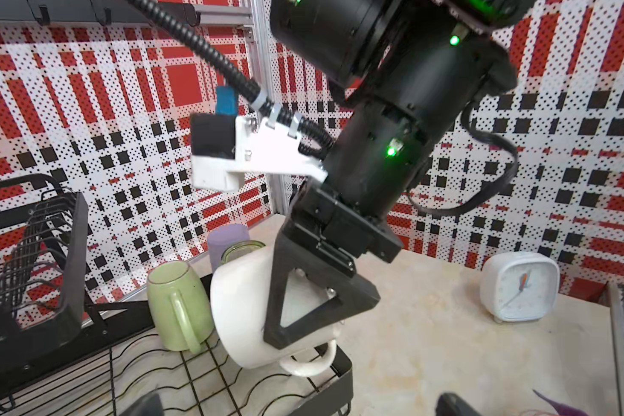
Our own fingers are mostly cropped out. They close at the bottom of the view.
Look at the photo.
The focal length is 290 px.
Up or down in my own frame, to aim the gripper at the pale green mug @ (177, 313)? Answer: Down
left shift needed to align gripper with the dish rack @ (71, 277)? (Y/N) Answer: Y
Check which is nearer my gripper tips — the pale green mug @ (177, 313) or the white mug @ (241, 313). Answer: The white mug
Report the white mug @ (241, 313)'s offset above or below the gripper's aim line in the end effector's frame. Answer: 42 mm down
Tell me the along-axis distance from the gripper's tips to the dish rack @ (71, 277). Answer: 100 mm
